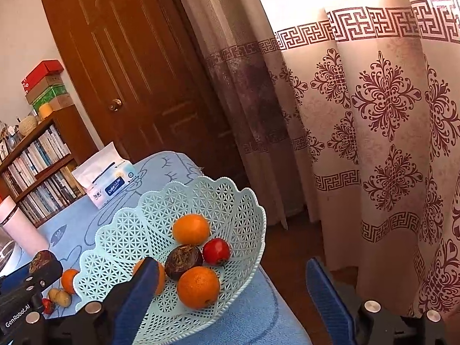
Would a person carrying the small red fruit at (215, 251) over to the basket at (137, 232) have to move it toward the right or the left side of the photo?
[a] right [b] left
[b]
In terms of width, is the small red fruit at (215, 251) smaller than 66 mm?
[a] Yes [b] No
[a]
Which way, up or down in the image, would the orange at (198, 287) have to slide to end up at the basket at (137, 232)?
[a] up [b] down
[a]
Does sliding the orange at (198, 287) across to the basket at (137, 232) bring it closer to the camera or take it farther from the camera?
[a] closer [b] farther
[b]
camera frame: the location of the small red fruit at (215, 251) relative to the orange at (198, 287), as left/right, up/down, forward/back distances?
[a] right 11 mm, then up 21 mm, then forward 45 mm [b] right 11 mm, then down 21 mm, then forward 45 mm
[a]
